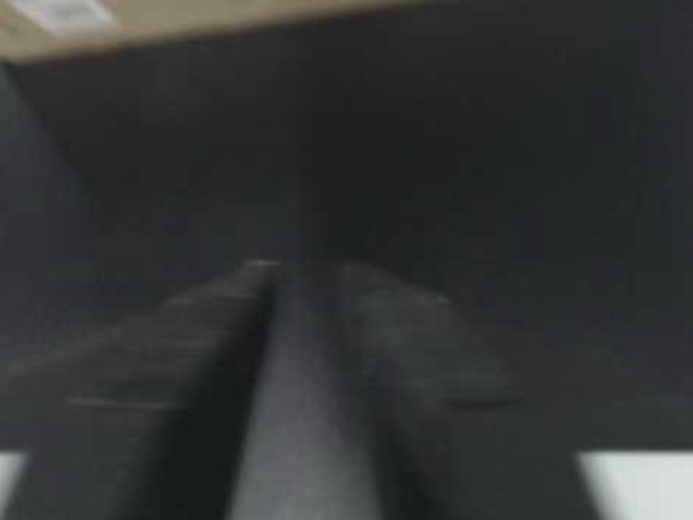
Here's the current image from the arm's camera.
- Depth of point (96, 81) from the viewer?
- 0.279 metres
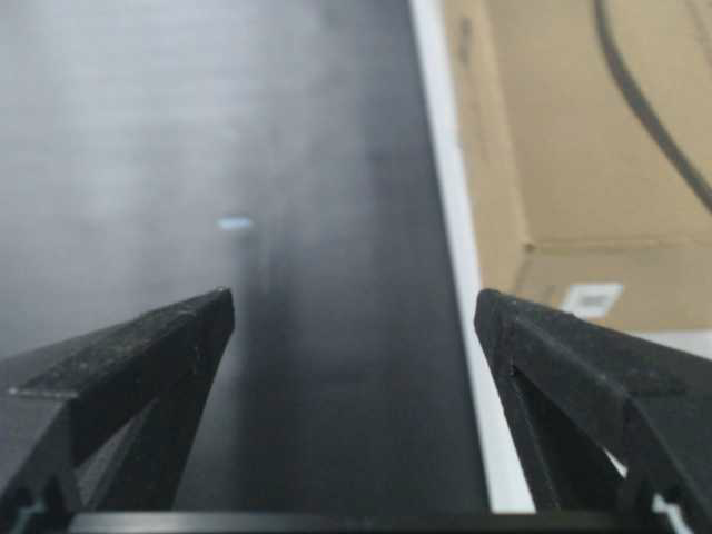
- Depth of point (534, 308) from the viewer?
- 0.133 metres
